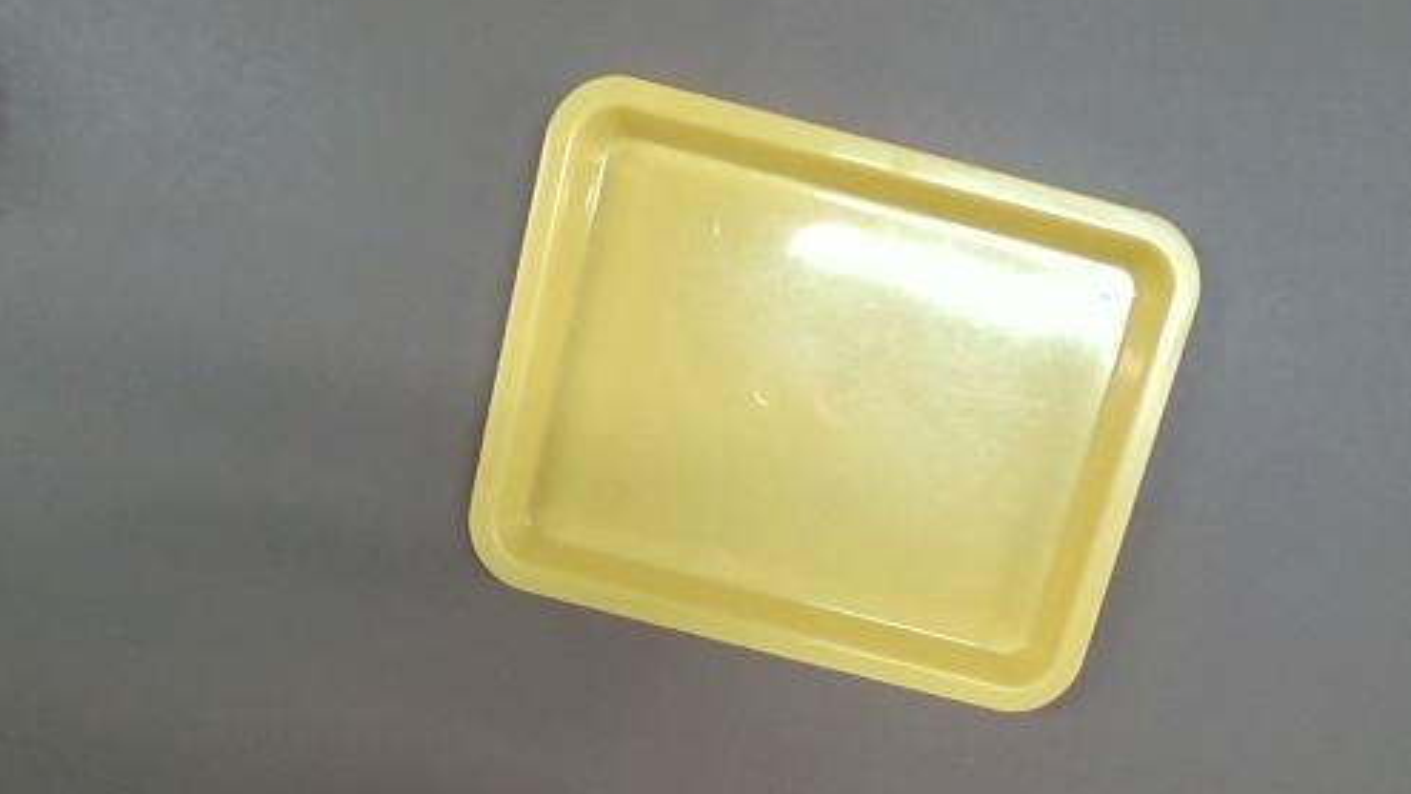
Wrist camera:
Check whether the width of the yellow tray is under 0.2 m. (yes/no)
No
